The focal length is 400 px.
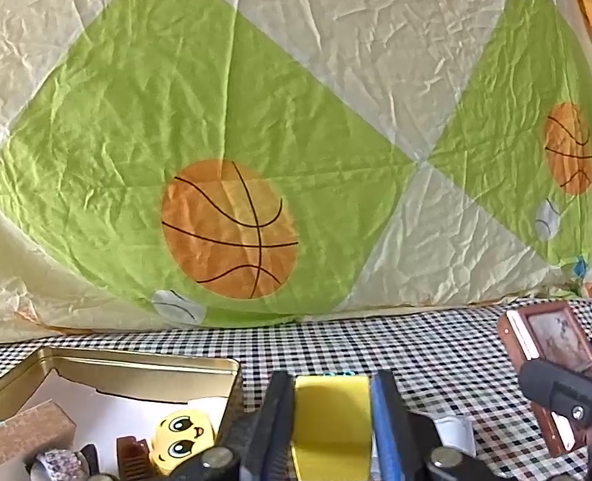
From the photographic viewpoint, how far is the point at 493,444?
23.7 centimetres

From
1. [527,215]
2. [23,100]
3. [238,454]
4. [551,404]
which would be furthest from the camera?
[527,215]

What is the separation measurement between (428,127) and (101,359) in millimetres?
450

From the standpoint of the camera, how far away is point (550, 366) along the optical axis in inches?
4.85

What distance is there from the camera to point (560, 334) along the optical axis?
0.148m

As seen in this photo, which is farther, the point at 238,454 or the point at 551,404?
the point at 551,404

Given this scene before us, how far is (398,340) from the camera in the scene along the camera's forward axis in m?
0.438

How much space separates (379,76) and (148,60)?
270 mm

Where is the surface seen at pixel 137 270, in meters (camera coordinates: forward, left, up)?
(0.420, 0.180, -0.030)

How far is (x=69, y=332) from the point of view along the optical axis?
435mm

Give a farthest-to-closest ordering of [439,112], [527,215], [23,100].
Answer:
[527,215] > [439,112] > [23,100]

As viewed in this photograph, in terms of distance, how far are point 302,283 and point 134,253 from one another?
197 millimetres

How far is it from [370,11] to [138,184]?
13.61 inches

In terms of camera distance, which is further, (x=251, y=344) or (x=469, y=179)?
(x=469, y=179)

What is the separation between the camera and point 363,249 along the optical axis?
18.59 inches

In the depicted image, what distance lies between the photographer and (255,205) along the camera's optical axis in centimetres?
43.5

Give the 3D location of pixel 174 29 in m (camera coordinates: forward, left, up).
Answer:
(0.383, 0.139, 0.239)

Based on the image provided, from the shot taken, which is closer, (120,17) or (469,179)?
(120,17)

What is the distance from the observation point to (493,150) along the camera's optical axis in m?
0.496

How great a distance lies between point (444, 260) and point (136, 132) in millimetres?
413

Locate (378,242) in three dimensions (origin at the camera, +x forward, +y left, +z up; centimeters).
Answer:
(47.5, -10.1, -0.2)

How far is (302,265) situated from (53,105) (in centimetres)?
34.9

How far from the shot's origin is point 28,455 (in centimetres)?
15.0
